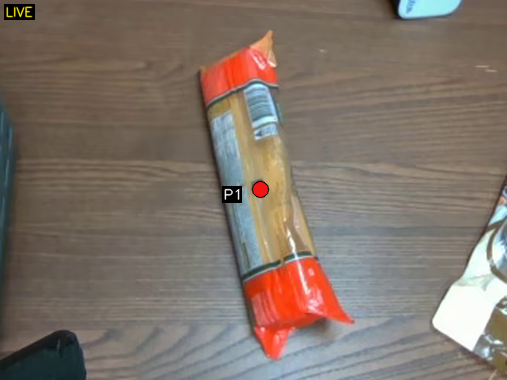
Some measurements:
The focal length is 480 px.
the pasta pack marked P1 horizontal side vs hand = left
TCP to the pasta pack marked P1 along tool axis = 316 mm
